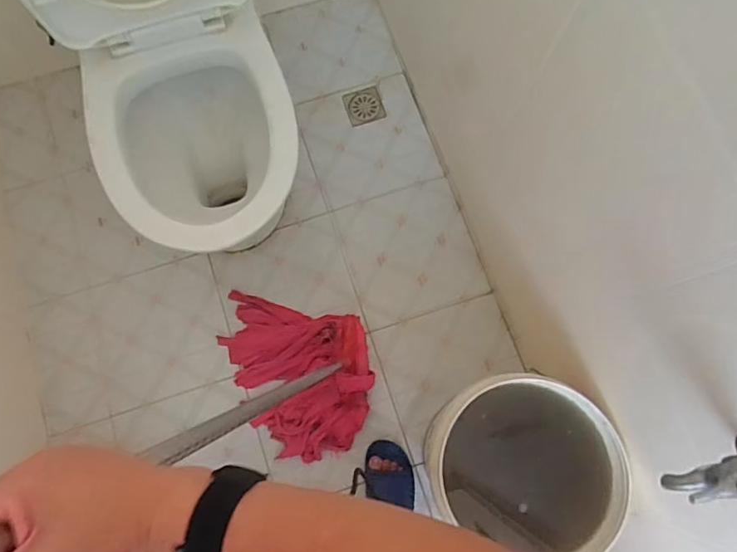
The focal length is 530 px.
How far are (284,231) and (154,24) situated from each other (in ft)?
1.695

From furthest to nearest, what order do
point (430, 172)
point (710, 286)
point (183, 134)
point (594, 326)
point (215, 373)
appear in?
point (430, 172) → point (215, 373) → point (183, 134) → point (594, 326) → point (710, 286)

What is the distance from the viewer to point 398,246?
125.2 cm

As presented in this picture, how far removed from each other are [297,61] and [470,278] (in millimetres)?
734

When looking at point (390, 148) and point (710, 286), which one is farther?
point (390, 148)

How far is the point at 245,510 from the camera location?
0.278 m

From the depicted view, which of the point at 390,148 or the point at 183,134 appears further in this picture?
the point at 390,148

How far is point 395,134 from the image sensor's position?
4.303ft

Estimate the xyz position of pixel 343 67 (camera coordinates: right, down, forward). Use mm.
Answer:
(-65, -540, 1373)

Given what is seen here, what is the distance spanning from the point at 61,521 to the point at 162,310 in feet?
3.224

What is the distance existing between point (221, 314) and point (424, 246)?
495 mm

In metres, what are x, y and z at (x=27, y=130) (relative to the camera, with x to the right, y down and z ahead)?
(-0.885, -0.378, 1.326)

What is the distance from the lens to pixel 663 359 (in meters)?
0.697

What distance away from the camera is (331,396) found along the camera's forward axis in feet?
3.676

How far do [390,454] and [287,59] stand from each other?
40.77 inches

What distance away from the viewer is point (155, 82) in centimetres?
93.7

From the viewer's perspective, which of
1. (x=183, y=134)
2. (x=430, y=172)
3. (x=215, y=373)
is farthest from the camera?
(x=430, y=172)

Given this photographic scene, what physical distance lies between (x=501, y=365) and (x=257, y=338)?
54.9cm

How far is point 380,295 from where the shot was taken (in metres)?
1.217

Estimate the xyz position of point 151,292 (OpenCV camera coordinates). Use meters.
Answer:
(-0.506, 0.039, 1.206)

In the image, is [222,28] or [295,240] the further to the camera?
[295,240]

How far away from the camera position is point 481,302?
1228mm

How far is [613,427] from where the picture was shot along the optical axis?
0.852 meters
